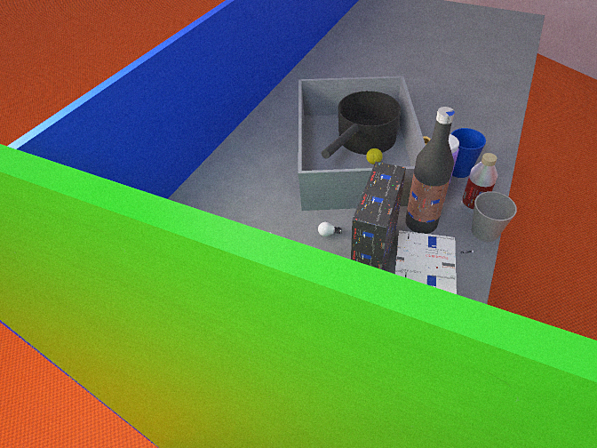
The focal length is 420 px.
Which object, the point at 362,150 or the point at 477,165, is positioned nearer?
the point at 477,165

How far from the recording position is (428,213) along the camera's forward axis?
883mm

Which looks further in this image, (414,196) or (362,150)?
(362,150)

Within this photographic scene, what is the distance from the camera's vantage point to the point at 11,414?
5.147 feet

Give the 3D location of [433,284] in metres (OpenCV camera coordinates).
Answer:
(0.273, 0.122, 0.822)

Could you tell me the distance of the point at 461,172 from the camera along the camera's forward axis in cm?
103.0

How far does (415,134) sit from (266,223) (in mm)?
432

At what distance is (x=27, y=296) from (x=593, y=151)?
8.958 ft

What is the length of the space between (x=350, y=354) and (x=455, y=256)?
68.8cm

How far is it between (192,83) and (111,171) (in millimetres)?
297

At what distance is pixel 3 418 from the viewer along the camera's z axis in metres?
1.563

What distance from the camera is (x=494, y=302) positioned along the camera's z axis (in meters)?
1.691

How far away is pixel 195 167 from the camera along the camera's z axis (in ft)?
3.726

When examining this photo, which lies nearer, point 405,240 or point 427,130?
point 405,240

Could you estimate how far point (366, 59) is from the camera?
1488 millimetres

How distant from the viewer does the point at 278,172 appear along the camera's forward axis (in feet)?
3.642

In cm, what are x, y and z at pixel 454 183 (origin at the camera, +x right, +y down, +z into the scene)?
(40.0, -10.4, 103.6)
